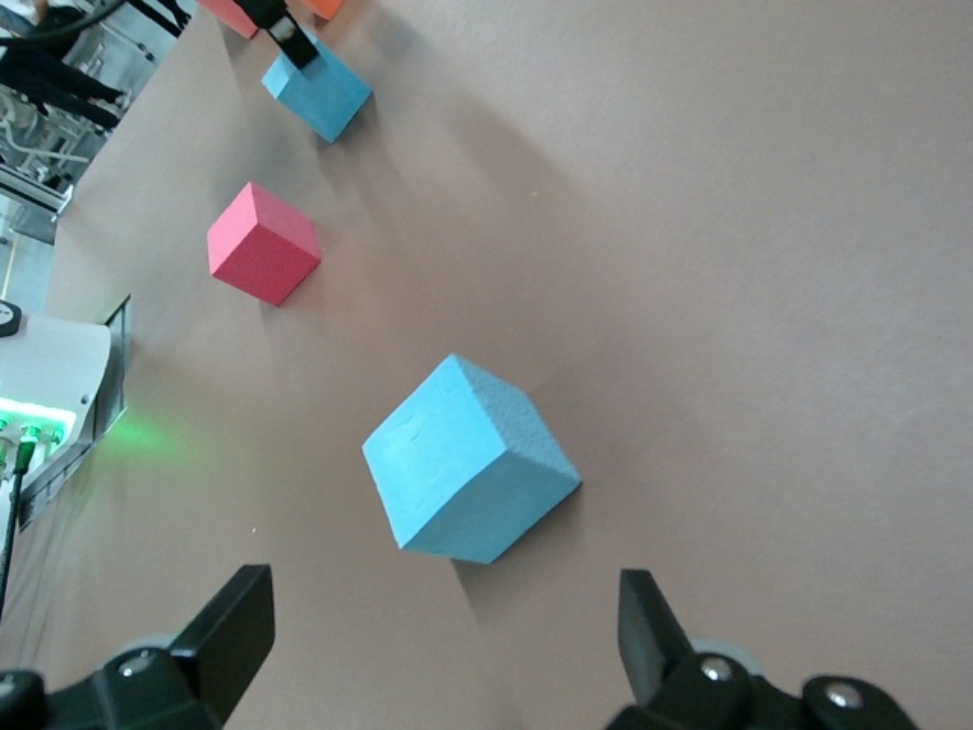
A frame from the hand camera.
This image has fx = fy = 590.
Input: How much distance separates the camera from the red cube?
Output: 17.4 in.
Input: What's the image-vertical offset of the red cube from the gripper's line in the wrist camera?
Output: Around 4.7 in up, I think.
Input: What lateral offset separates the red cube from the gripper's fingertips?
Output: Close to 6.2 in left.
